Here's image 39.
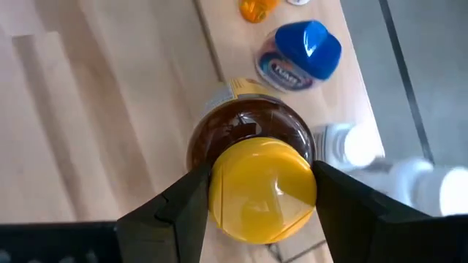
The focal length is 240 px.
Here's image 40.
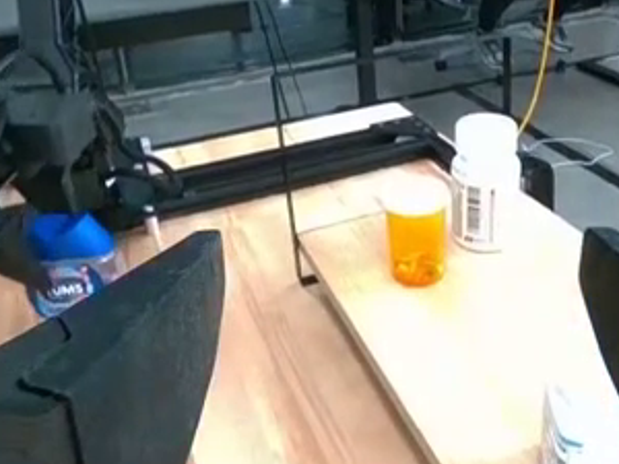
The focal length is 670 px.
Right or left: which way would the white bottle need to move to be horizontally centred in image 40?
left
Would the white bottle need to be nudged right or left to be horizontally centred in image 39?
left
